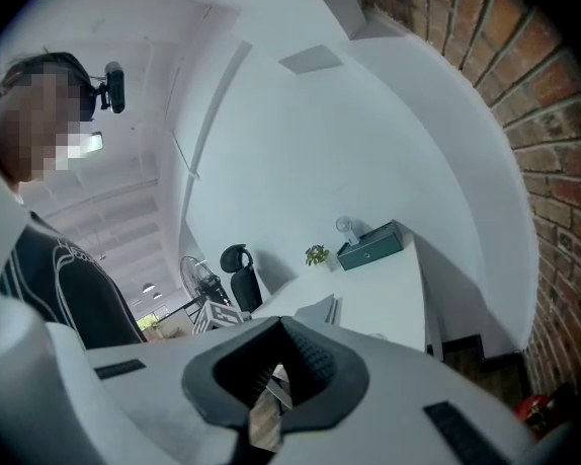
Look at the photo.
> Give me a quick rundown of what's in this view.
It's a tilted fisheye view of a bright indoor space with white walls, white tables and a brick wall on the right. A person with a blurred face and a head-mounted device is at the left, and a dark gripper is at the bottom centre. A small plant, a small fan and a dark teal box sit on a table further back, with a black chair nearby.
> Estimate the camera's range to the point located at (323, 308). In inches, please.
15.6 inches.
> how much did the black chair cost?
Can't tell from the photo.
> Of the point at (300, 273) and the point at (155, 235), which is a longer way from the camera?
The point at (155, 235).
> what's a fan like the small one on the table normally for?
It's used to blow air around to keep people cool.
